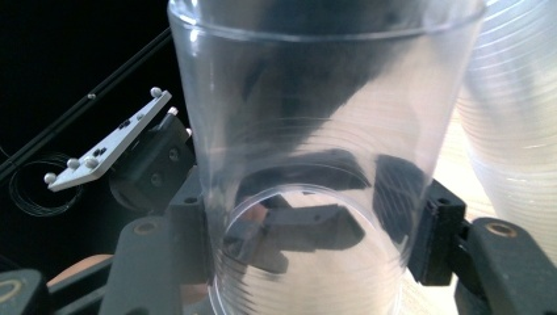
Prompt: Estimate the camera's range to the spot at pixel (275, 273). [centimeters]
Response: 6.9 cm

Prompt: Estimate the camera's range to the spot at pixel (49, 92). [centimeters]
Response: 88.4 cm

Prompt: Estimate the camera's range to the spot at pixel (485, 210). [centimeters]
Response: 23.2 cm

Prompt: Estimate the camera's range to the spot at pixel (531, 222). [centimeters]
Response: 15.5 cm

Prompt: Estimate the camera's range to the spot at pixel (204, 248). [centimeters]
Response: 7.3 cm

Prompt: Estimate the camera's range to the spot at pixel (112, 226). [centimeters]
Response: 102.4 cm

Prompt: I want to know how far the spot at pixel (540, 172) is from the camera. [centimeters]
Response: 13.4 cm

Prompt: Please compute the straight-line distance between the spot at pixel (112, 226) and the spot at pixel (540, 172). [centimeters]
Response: 117.1 cm

